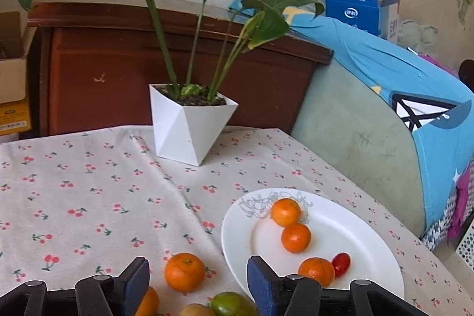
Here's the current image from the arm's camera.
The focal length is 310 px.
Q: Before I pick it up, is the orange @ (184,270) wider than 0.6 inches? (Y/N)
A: Y
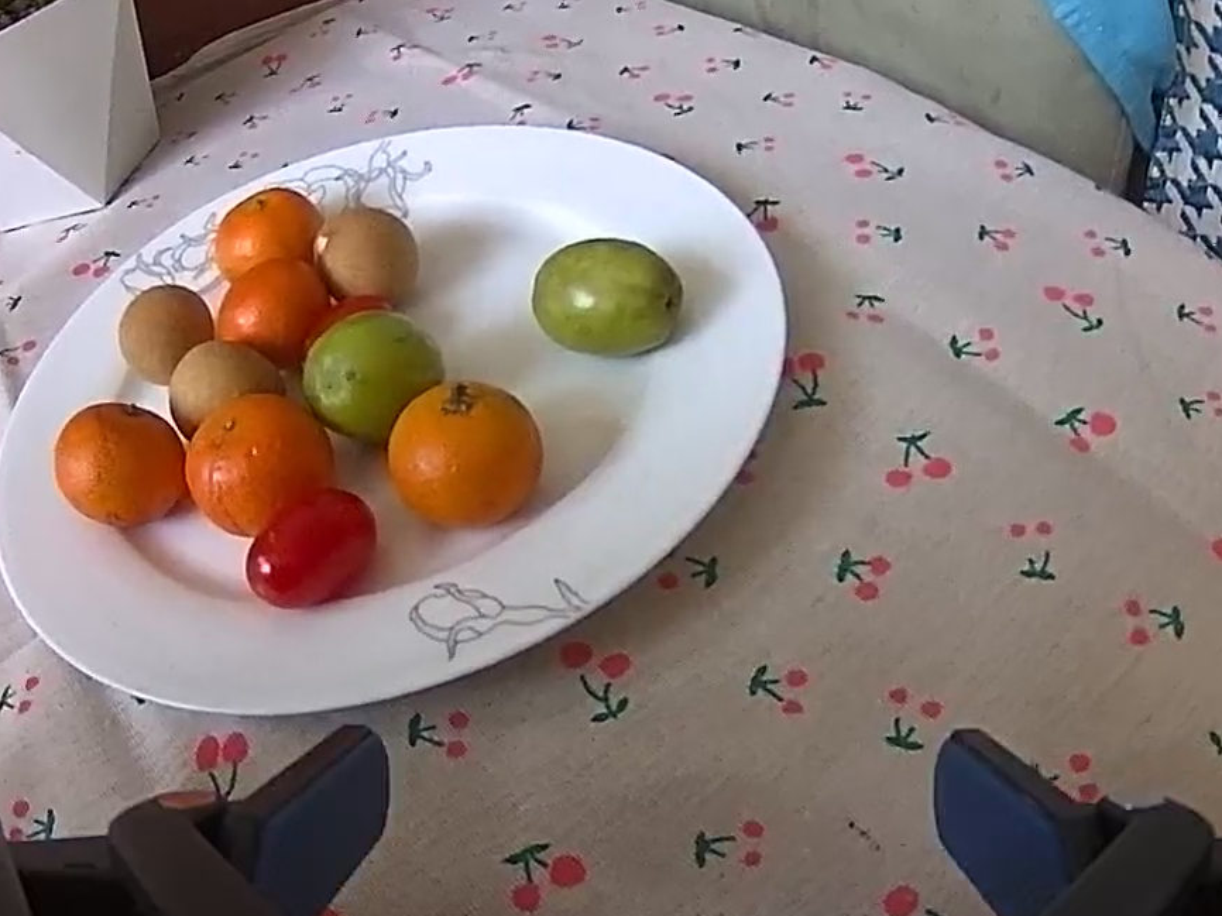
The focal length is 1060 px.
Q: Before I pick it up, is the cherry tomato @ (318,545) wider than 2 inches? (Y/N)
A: N
